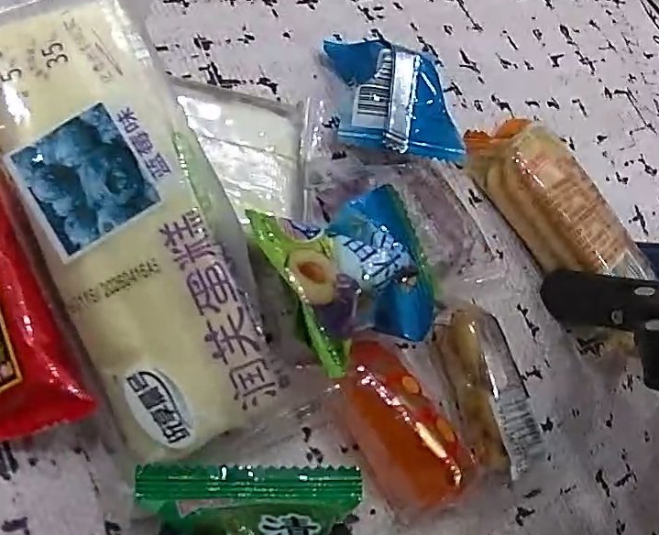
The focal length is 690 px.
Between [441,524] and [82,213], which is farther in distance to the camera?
[441,524]

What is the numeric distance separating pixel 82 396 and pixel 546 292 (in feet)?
0.558

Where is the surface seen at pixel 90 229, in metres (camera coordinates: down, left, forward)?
(-0.009, 0.053, 0.145)

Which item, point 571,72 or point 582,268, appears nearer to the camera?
point 582,268

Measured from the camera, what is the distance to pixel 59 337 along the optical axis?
0.152 m

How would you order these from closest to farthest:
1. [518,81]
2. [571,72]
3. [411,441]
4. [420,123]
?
1. [411,441]
2. [420,123]
3. [518,81]
4. [571,72]

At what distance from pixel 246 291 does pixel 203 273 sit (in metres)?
0.011

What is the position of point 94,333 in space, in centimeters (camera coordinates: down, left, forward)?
(1.4, 5.2, 14.6)

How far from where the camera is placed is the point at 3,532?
141 mm

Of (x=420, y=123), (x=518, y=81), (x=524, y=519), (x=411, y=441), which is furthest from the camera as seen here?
(x=518, y=81)

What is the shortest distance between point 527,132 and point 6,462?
216mm

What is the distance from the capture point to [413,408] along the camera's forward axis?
18.5 centimetres

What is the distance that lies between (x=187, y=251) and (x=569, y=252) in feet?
0.489

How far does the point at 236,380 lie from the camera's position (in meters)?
0.154

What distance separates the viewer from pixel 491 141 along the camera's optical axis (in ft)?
0.860

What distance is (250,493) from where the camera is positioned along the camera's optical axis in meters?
0.148

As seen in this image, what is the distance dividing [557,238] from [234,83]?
12.9 centimetres

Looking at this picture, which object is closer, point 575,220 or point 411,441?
point 411,441

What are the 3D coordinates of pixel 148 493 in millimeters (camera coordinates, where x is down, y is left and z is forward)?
(51, 41, 145)

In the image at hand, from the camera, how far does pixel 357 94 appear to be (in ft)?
0.763

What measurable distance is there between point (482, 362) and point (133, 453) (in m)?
0.105

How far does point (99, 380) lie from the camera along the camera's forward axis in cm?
15.2

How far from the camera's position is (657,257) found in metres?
0.255
